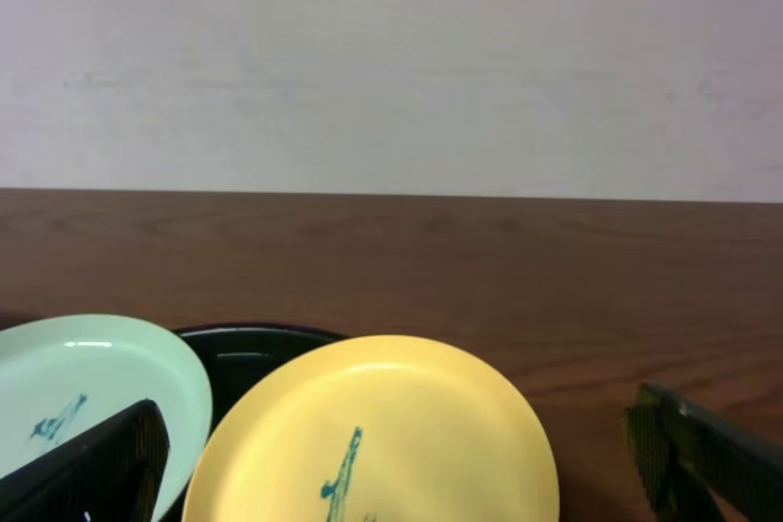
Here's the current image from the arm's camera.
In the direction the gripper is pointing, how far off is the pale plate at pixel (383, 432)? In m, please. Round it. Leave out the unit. 0.13
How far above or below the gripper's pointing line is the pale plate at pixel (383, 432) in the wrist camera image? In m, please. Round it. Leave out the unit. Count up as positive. -0.13
